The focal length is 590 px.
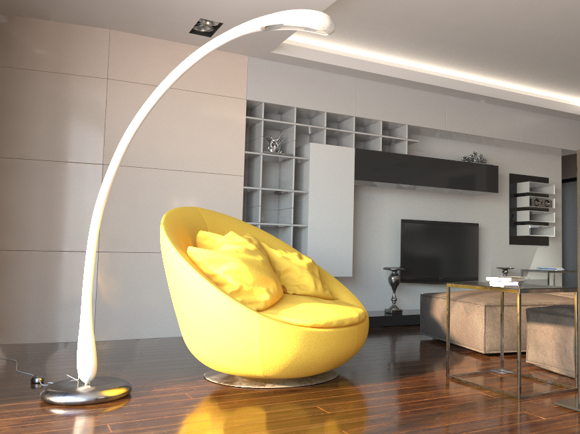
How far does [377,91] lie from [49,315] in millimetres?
3601

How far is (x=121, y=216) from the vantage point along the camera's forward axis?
16.2ft

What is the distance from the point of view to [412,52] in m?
5.57

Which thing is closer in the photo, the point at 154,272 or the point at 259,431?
the point at 259,431

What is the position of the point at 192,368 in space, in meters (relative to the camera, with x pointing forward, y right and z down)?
(3.73, -0.59, 0.93)

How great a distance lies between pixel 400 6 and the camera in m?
4.57

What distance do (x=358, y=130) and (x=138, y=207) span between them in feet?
8.15

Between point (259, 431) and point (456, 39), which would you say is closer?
point (259, 431)

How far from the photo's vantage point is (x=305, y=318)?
3.06 metres

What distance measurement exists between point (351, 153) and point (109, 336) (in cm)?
273

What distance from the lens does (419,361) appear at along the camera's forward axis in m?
3.91

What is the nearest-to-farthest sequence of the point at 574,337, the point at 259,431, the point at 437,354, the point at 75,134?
the point at 259,431
the point at 574,337
the point at 437,354
the point at 75,134

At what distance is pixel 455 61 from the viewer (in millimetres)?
5759

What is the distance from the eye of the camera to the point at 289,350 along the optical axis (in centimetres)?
291

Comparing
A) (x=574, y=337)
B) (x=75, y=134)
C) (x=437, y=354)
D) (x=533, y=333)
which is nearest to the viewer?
(x=574, y=337)

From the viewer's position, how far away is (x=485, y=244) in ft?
22.7

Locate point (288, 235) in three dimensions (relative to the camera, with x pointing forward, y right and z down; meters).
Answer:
(5.58, -0.01, 0.18)

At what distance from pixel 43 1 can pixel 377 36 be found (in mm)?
2656

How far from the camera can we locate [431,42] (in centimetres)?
528

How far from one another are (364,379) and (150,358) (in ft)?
5.00

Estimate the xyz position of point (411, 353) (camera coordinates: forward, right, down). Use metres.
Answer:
(4.25, 0.89, 1.00)

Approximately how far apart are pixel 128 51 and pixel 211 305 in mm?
2931

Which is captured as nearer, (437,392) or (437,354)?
(437,392)
